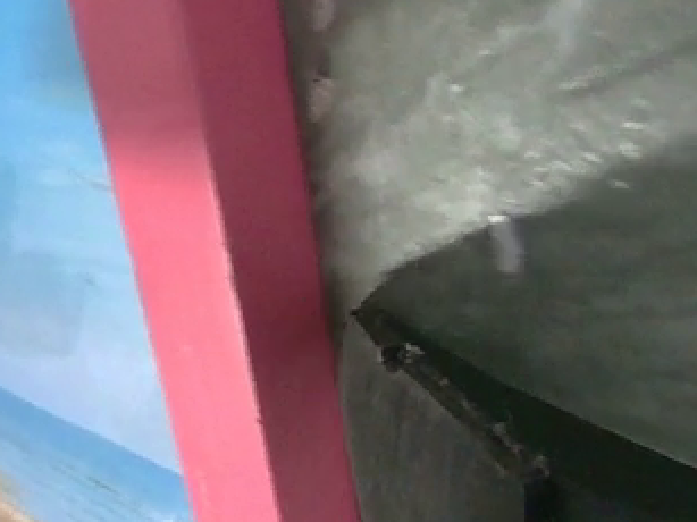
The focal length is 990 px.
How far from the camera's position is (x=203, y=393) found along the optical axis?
0.516 feet

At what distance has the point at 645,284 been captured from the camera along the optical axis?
127 mm

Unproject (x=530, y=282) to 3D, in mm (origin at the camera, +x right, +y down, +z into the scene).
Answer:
(22, 3, 136)

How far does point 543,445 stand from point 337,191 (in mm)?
61

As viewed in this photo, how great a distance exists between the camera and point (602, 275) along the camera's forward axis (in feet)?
0.427

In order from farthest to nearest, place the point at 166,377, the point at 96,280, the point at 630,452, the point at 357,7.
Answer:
the point at 96,280 > the point at 166,377 > the point at 357,7 > the point at 630,452

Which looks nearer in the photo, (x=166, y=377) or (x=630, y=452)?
(x=630, y=452)

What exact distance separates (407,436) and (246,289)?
0.037 m

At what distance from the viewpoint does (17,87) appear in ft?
0.562

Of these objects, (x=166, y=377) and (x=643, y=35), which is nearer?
(x=643, y=35)

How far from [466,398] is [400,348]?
0.058ft

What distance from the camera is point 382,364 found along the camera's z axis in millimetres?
126

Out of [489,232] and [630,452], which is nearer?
[630,452]

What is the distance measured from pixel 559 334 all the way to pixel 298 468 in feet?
0.155

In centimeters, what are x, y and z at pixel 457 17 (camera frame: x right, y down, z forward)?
(1.3, -2.9, 12.3)

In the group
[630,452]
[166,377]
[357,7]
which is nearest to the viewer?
[630,452]

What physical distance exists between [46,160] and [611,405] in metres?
0.103

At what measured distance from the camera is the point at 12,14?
16.2cm

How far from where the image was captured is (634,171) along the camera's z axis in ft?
0.396

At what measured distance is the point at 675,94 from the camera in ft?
0.374

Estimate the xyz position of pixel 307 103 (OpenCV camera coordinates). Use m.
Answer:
(-0.006, -0.023, 0.142)

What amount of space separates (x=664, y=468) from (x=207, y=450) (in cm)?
8.8

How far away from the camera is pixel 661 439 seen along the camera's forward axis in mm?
137
